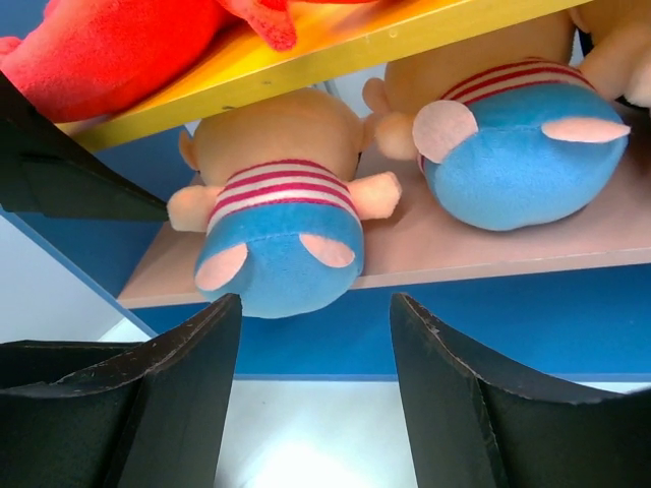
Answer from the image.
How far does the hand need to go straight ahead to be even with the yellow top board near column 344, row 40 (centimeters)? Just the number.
7.1

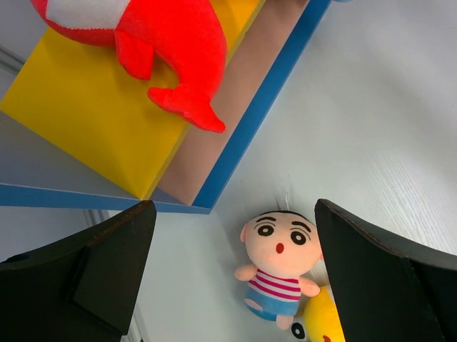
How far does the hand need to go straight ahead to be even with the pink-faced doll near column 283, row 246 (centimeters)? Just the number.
9.3

